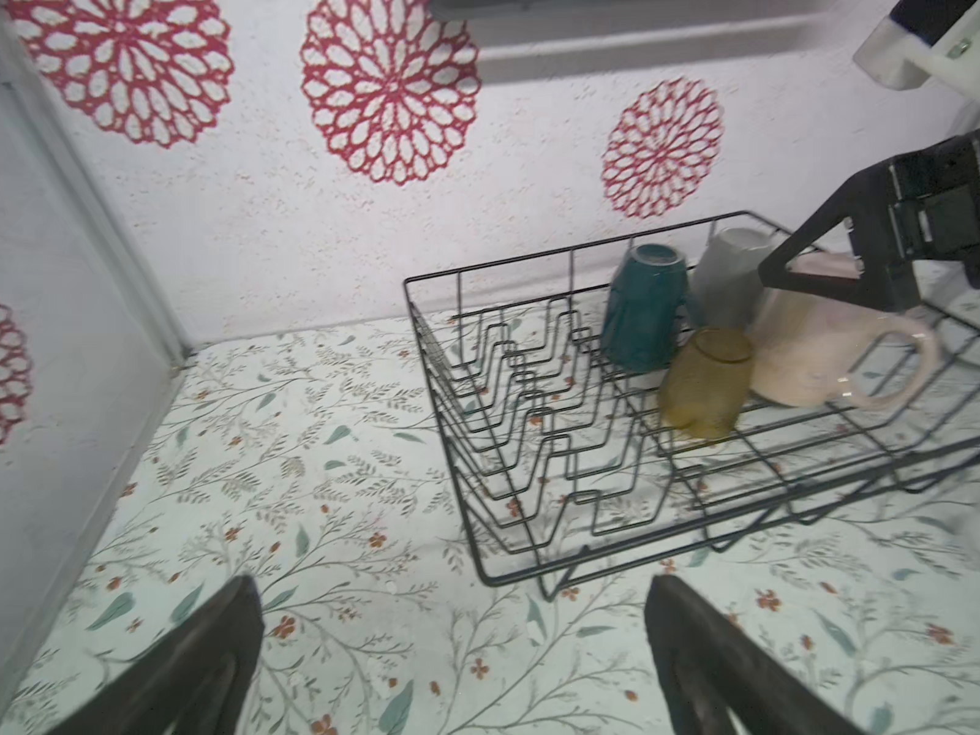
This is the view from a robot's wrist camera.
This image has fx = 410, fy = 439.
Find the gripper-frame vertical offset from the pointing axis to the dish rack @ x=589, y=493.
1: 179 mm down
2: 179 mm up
1
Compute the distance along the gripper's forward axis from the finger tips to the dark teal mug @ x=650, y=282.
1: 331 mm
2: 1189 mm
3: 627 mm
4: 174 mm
1
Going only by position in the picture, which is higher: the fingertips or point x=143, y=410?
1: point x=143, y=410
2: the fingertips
1
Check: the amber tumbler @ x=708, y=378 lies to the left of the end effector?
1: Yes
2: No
2
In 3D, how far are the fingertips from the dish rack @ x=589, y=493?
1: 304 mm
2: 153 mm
1
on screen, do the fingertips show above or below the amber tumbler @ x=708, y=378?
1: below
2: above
1
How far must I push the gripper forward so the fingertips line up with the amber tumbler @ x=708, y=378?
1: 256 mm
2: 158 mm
1
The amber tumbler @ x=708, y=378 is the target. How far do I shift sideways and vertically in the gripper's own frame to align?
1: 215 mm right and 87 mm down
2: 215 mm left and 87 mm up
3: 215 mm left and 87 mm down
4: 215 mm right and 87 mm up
1
